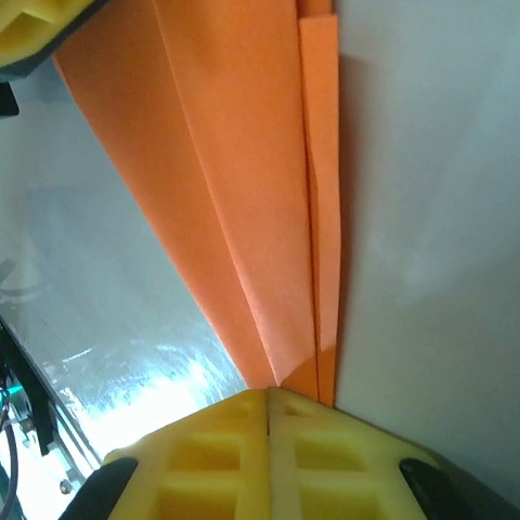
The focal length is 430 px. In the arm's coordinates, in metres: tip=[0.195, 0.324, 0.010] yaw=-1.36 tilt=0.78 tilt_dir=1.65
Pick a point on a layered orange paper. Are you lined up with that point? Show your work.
Layered orange paper: pixel (206, 98)
Spot straight below the gripper: (275, 407)
Offset right in the picture ≈ -0.010 m
Offset up in the picture ≈ 0.065 m
Picture right, in the arm's axes = (cos(yaw), sin(yaw)) = (cos(-1.36), sin(-1.36)) = (0.209, -0.978)
Picture up, in the arm's axes = (-sin(yaw), cos(yaw)) = (0.978, 0.209)
Move = offset right × picture right + offset up × picture up = -0.010 × (0.209, -0.978) + 0.065 × (0.978, 0.209) = (0.061, 0.023) m
New position = tip + move = (0.195, 0.324) + (0.061, 0.023) = (0.256, 0.347) m
Length of the move = √(0.061² + 0.023²) = 0.065 m
Lined up (within 0.02 m)? 0.065 ≥ 0.02, so no
